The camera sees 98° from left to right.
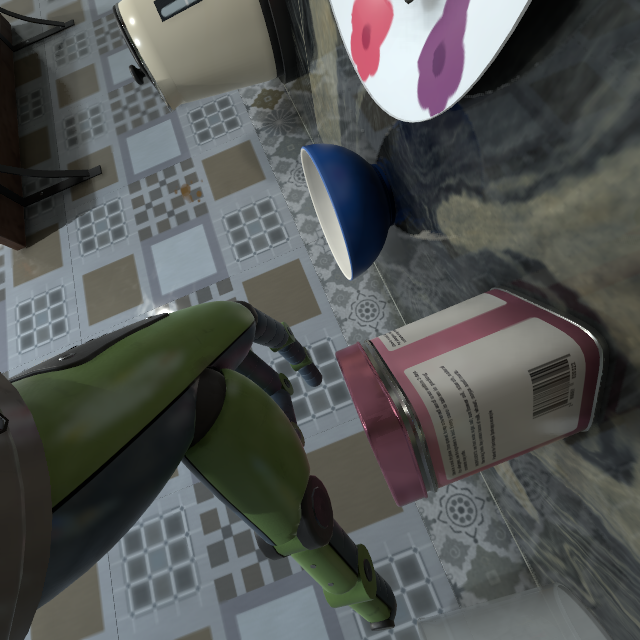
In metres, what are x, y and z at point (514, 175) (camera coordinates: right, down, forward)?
(0.096, -0.071, 0.136)

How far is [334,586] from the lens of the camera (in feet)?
0.33

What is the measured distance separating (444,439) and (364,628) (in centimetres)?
38.6

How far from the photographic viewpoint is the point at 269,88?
60.4 centimetres

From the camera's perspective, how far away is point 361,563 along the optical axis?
108mm

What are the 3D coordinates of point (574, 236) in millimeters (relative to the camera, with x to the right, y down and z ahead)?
(110, -36, 119)

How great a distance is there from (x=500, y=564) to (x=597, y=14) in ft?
1.61

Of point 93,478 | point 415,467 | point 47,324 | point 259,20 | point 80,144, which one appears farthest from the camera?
point 80,144

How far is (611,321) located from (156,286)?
583 millimetres

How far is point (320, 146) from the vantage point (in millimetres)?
260

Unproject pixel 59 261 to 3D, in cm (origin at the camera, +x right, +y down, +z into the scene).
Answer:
(-52.4, -11.8, 55.4)

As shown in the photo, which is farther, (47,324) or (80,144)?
(80,144)

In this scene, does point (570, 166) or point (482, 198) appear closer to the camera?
point (570, 166)

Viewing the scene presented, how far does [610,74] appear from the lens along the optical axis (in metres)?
0.09

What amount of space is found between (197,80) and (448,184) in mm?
444

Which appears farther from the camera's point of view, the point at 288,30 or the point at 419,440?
the point at 288,30

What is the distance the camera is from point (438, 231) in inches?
8.89

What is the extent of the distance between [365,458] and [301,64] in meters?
0.58

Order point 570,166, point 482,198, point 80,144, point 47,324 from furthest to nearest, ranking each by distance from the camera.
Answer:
point 80,144
point 47,324
point 482,198
point 570,166

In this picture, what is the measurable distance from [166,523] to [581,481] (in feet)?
1.61

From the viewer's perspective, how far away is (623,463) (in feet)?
0.47

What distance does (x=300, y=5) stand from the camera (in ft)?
1.05

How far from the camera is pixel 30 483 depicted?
3.9 cm
